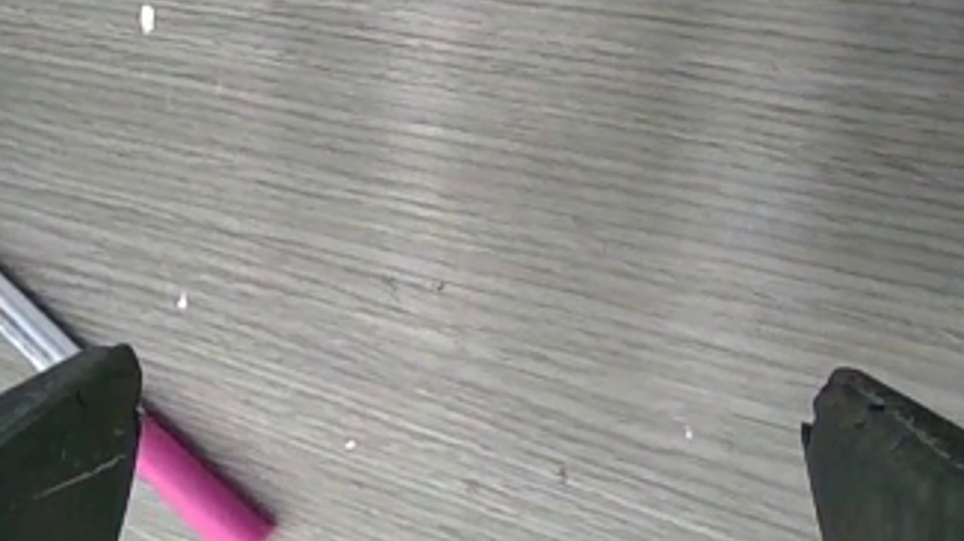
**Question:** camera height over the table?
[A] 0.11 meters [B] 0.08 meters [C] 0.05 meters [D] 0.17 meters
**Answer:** D

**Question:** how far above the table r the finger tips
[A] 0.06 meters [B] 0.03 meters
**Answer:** A

